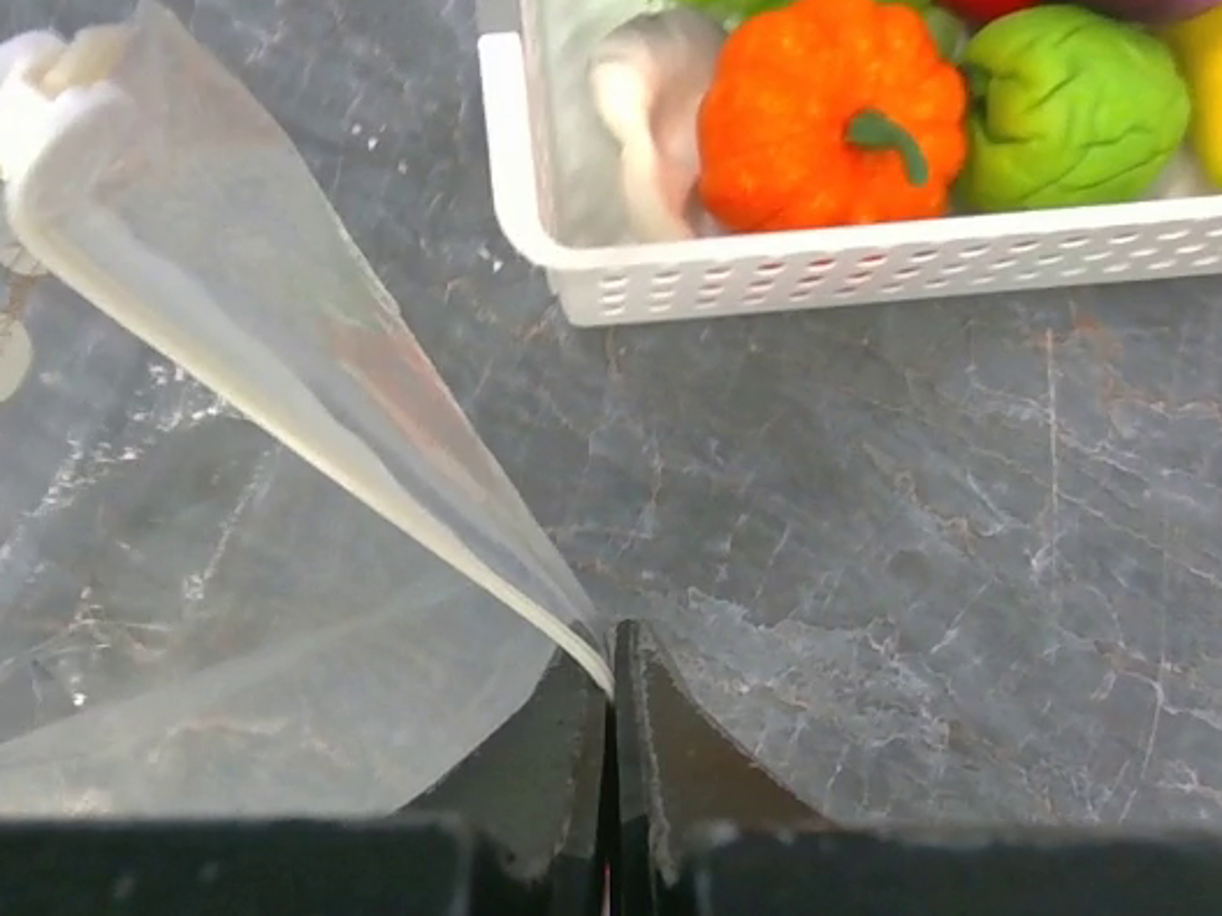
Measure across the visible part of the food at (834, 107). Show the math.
Actual size ≈ 7.6 cm
Opposite edges: (701, 107), (965, 107)
Size in the image = 965 − 701 = 264 px
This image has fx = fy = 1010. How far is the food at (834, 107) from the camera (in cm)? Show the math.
Distance from the camera = focal length × actual size / size in the image = 1010 × 7.6 / 264 = 29.1 cm
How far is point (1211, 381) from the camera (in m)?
0.340
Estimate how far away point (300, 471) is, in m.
0.323
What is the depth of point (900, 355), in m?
0.337
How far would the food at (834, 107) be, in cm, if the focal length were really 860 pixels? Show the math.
Distance from the camera = focal length × actual size / size in the image = 860 × 7.6 / 264 = 24.8 cm
